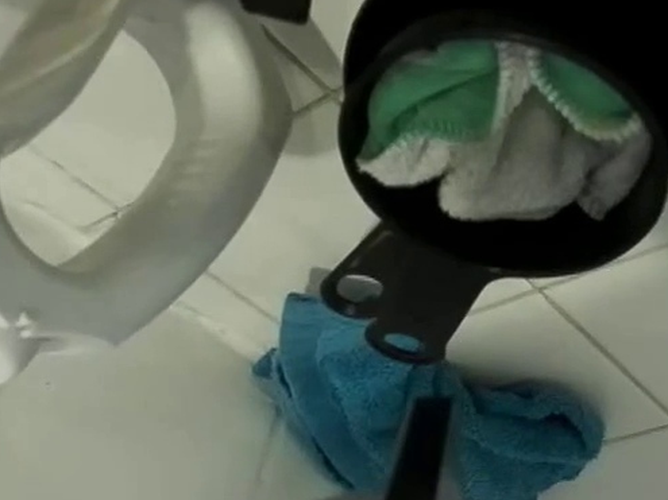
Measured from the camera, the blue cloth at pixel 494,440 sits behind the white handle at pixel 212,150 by 15.0 cm.
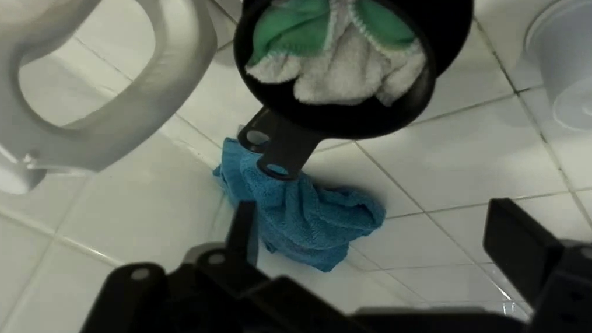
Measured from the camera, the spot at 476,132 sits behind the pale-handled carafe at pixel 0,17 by 14.9 cm.
